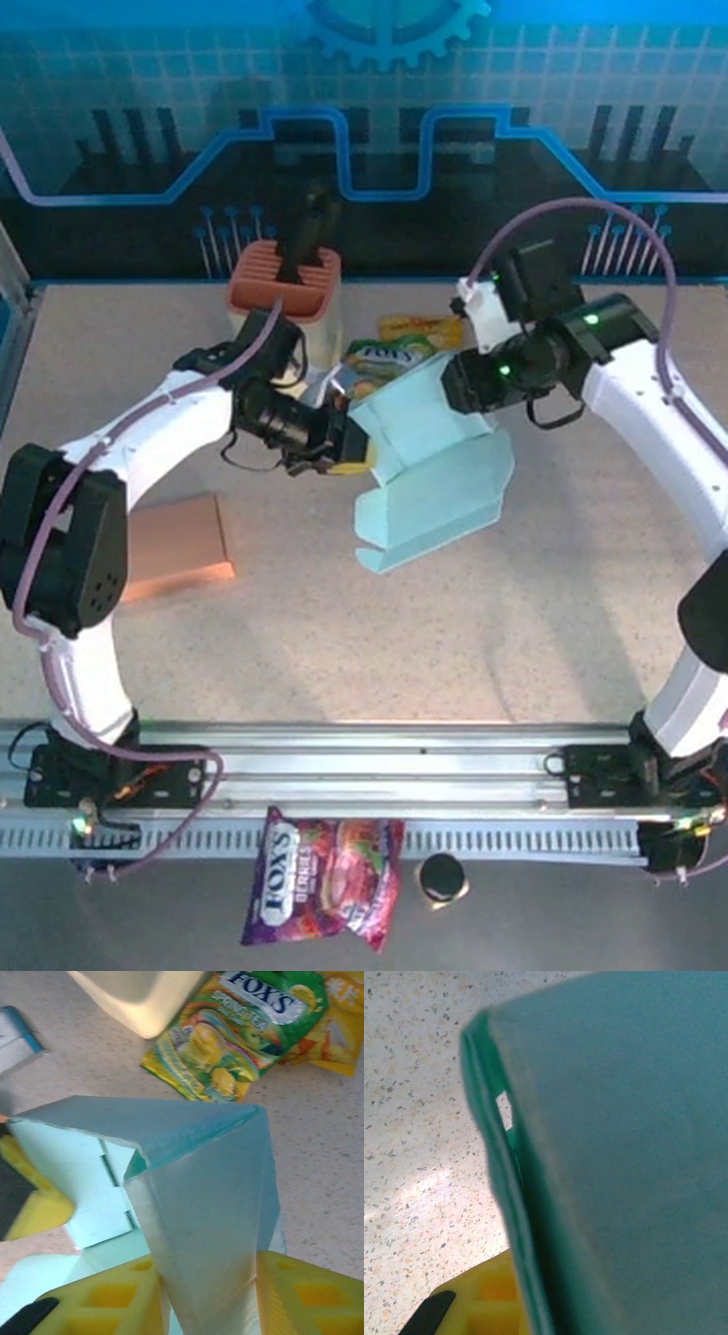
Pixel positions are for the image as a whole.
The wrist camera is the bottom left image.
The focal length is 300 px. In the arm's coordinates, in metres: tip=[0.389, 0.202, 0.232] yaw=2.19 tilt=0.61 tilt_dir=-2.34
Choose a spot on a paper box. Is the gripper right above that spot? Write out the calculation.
Paper box: pixel (192, 1198)
Spot straight below the gripper: (213, 1266)
Error right in the picture ≈ -0.001 m
Error up in the picture ≈ 0.021 m
Picture right, in the arm's axes = (cos(yaw), sin(yaw)) = (cos(2.19), sin(2.19)) = (-0.580, 0.814)
Picture up, in the arm's axes = (-sin(yaw), cos(yaw)) = (-0.814, -0.580)
Move = error right × picture right + error up × picture up = -0.001 × (-0.580, 0.814) + 0.021 × (-0.814, -0.580) = (-0.017, -0.013) m
Goal = tip + move = (0.389, 0.202) + (-0.017, -0.013) = (0.372, 0.189) m
Distance to move = √((-0.017)² + (-0.013)²) = 0.021 m
Lined up (within 0.02 m)? 0.021 ≥ 0.02, so no
